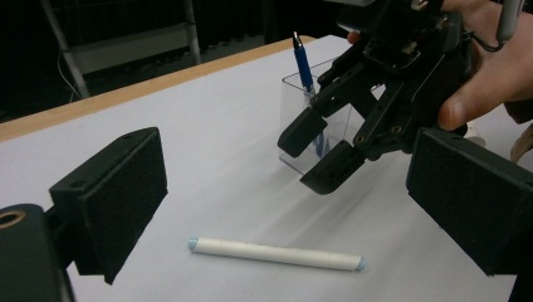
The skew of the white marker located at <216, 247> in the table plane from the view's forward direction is 83°.
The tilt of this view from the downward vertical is 51°.
